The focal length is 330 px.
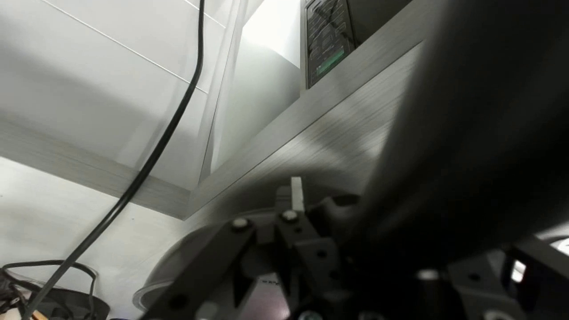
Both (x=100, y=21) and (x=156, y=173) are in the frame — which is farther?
(x=100, y=21)

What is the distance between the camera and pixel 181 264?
0.675 feet

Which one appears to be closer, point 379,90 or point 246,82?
point 379,90

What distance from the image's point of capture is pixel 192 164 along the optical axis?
440 millimetres

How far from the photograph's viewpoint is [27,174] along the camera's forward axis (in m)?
0.30

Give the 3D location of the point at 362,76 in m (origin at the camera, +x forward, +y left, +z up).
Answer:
(0.196, -0.047, 0.050)

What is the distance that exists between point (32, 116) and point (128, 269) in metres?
0.27

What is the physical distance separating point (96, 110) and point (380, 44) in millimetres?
341

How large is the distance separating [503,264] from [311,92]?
157mm

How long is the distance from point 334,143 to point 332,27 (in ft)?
0.75

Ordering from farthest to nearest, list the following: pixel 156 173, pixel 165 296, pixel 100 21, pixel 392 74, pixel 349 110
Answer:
pixel 100 21, pixel 156 173, pixel 349 110, pixel 392 74, pixel 165 296

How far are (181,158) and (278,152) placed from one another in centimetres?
22.3

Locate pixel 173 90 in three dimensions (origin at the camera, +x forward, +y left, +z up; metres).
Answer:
(0.484, 0.164, 0.103)

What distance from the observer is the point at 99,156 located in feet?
1.09

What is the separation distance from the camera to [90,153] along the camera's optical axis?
0.33 m

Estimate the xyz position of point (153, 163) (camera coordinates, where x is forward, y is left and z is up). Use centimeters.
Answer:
(33.6, 13.4, -0.3)

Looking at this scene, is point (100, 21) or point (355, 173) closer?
point (355, 173)

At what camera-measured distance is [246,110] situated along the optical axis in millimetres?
546

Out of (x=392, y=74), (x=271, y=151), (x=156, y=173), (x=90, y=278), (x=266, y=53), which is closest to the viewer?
(x=392, y=74)

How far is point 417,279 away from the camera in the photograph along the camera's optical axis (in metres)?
0.09

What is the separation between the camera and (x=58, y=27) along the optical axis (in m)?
0.41

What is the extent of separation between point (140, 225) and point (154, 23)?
1.107 ft

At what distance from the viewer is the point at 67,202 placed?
33.4 centimetres
